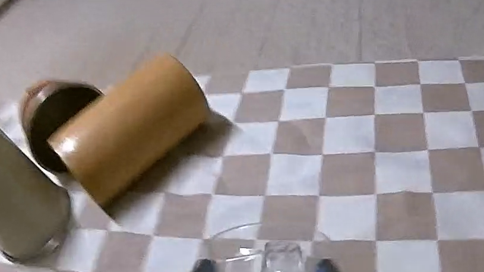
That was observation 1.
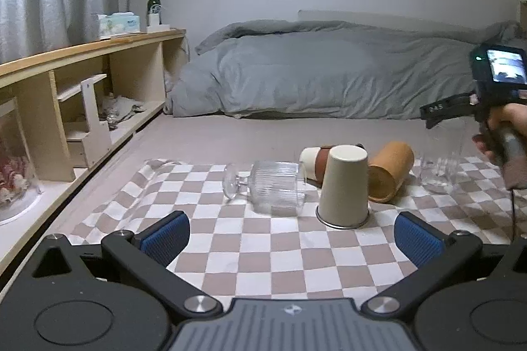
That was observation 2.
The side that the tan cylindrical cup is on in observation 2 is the right.
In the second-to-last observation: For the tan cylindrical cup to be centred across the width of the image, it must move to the right.
